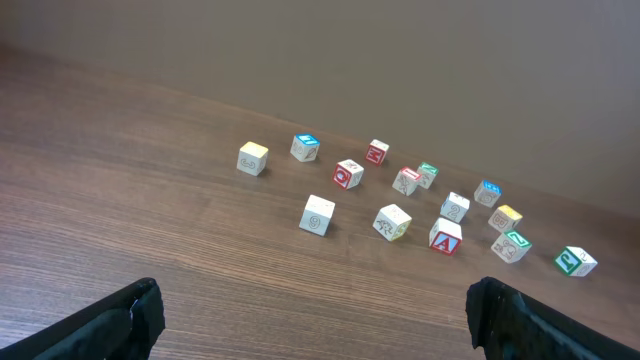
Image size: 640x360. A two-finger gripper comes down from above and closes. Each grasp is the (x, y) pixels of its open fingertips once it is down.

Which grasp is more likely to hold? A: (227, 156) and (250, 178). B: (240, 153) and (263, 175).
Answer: B

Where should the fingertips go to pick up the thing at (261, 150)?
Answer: [[230, 160], [269, 173]]

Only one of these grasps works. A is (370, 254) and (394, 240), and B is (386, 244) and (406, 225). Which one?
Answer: B

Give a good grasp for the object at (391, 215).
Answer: [[372, 213], [405, 243]]

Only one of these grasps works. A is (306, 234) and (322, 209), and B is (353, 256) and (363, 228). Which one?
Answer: A

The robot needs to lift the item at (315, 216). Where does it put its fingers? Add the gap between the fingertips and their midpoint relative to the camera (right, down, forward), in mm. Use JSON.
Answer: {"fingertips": [[294, 213], [336, 228]], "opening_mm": 52, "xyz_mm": [-7, 46, 374]}

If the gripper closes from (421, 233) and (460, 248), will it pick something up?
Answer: Yes

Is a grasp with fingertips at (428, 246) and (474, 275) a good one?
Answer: No

